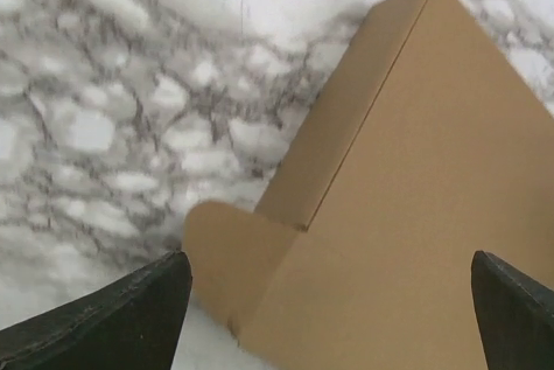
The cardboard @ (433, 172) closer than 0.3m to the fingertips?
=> Yes
